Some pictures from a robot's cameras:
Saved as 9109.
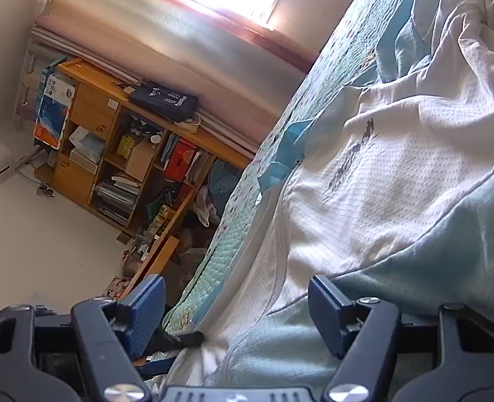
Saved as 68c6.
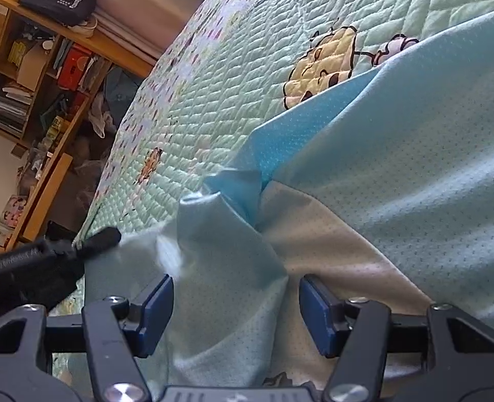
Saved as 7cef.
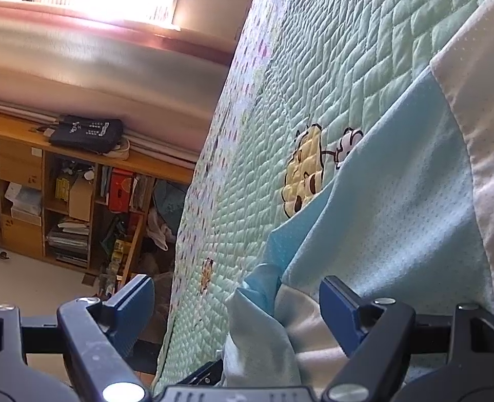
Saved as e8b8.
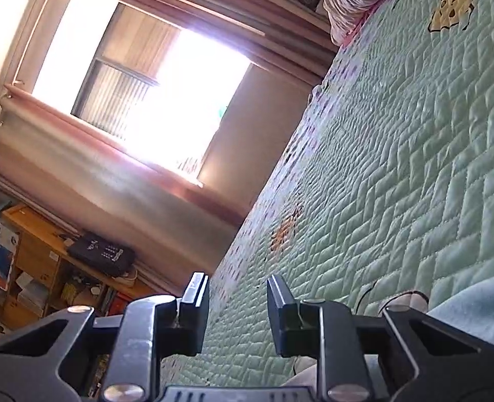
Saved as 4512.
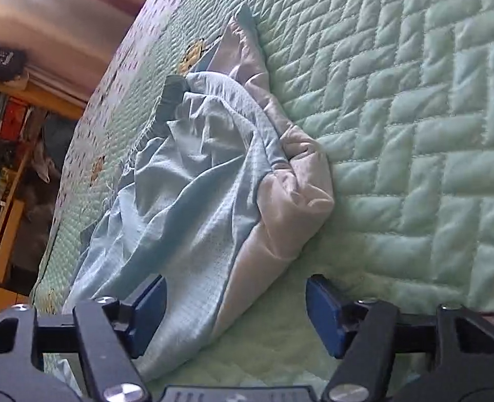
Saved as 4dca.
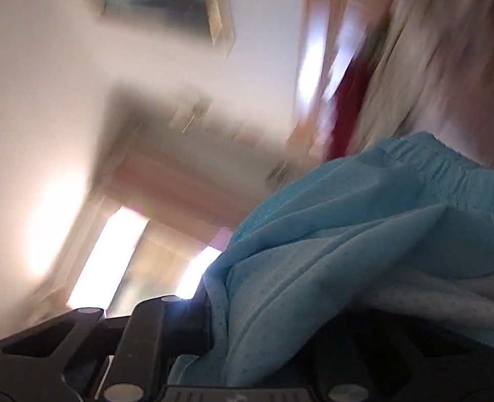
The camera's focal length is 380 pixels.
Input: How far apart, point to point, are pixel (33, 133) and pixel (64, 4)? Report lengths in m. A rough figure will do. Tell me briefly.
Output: Around 0.8 meters, point to point.
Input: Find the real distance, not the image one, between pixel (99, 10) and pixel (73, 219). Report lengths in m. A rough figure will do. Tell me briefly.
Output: Straight line: 1.8 meters.
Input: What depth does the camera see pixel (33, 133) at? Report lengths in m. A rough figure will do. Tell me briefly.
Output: Roughly 2.2 meters.
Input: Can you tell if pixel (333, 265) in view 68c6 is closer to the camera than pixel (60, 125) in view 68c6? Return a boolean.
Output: true
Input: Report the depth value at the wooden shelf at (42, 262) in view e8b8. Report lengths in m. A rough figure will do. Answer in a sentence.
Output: The wooden shelf at (42, 262) in view e8b8 sits about 2.3 meters away.
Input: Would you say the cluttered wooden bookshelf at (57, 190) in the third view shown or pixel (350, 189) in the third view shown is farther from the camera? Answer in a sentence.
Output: The cluttered wooden bookshelf at (57, 190) in the third view shown is more distant.
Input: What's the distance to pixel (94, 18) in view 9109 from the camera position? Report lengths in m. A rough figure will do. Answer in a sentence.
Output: I'd estimate 2.3 meters.
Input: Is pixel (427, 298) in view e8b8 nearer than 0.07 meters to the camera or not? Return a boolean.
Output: false
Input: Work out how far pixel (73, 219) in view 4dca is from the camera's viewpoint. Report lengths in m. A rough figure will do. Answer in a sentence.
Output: Pixel (73, 219) in view 4dca sits about 3.0 meters away.
